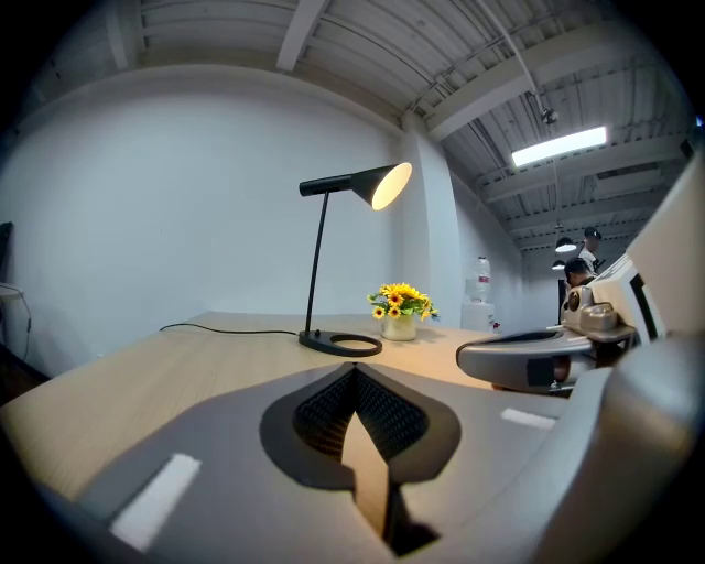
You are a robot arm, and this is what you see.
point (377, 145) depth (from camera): 1.3 m.
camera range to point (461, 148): 1.9 m.
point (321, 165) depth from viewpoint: 1.0 m.
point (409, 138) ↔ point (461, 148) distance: 1.3 m.
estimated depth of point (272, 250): 0.8 m.
